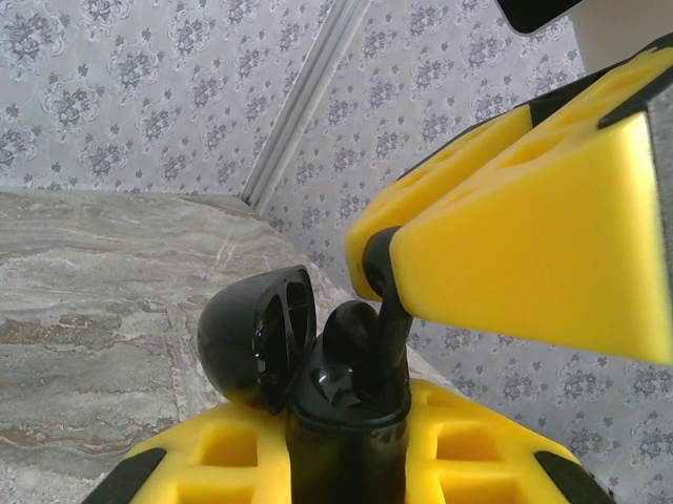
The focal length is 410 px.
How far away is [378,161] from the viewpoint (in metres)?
0.727

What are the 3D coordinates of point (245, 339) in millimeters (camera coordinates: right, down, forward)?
(-14, 13, 62)

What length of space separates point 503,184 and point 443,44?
69.1 centimetres

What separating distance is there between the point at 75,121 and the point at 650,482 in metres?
0.898

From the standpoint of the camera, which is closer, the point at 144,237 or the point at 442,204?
the point at 442,204

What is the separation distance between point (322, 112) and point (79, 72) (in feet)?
1.331

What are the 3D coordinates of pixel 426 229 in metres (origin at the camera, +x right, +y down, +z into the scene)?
(0.013, -0.004, 0.065)

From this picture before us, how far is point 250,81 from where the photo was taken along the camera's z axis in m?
0.678

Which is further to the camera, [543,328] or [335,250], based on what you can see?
[335,250]

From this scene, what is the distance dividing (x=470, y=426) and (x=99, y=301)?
0.412 m

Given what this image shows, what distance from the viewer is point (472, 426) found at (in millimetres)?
69

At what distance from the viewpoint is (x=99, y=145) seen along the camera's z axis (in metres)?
0.547

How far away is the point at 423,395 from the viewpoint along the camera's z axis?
0.078 meters

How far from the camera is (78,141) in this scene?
522mm

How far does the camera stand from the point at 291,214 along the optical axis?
83.0 centimetres

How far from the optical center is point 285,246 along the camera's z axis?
715 mm

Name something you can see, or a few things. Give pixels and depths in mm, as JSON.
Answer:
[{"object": "open case", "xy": [342, 404], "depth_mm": 64}]

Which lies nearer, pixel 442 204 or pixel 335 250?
pixel 442 204
